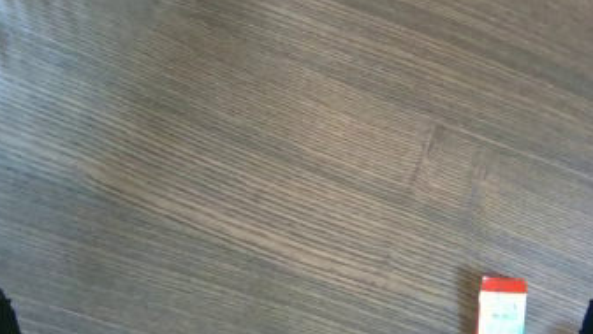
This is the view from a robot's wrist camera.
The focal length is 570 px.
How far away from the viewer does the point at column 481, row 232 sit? Approximately 31.7 centimetres
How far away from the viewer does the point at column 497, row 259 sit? Approximately 31.8 centimetres
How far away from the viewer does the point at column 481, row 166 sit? Approximately 31.9 centimetres
